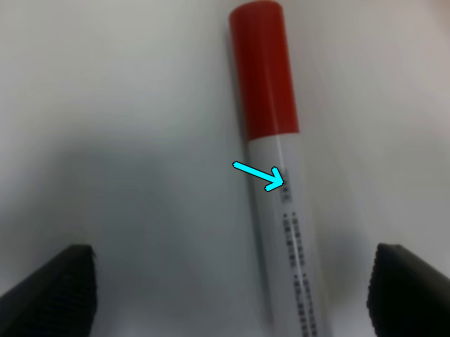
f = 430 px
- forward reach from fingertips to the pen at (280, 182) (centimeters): 0.7
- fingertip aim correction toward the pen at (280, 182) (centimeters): 1.3 to the right / 2.5 up
